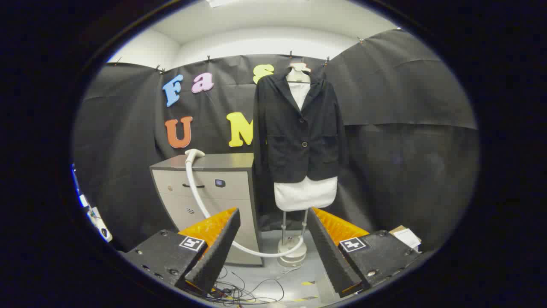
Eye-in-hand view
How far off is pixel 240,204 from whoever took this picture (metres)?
0.530

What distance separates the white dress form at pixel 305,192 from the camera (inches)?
23.5

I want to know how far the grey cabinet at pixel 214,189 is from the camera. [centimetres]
50.5

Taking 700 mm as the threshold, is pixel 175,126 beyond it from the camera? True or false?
true

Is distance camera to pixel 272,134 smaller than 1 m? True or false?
true

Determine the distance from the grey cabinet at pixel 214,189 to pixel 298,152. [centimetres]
39.4

